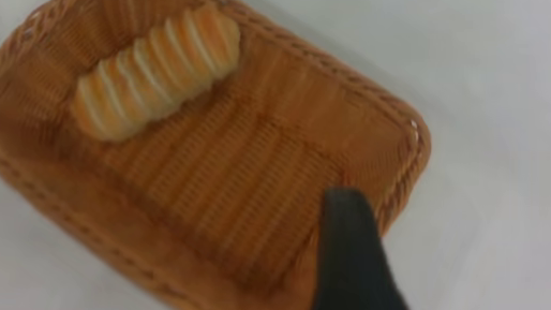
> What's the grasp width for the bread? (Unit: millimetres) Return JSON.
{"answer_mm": 63}
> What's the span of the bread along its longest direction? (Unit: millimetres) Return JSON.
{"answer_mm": 145}
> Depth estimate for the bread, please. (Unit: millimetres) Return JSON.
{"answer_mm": 484}
